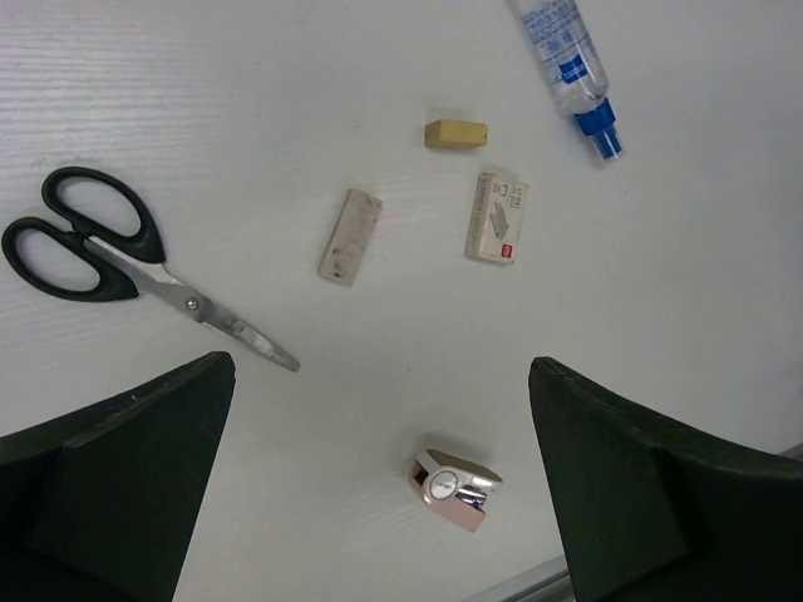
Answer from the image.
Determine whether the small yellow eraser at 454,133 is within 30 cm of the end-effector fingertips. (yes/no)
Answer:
Yes
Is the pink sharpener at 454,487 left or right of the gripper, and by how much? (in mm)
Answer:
Right: 43 mm
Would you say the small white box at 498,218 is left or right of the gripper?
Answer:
Right
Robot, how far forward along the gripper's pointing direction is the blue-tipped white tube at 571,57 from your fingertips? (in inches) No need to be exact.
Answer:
9 in
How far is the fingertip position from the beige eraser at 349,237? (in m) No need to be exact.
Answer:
0.15 m
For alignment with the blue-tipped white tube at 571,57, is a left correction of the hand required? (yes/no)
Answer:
No
